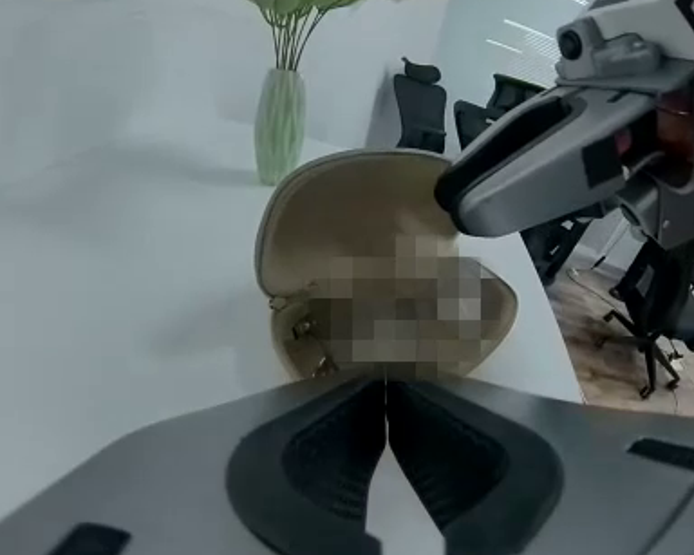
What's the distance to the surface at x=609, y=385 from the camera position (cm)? The depth is 105.3 cm.
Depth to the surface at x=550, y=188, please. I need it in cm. 9.0 cm from the camera.
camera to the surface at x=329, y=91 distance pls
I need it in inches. The camera is 38.7 in from the surface at x=329, y=91.
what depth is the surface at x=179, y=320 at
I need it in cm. About 16.0 cm.
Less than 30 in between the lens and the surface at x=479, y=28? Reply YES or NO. NO.
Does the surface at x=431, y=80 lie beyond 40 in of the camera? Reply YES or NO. YES.
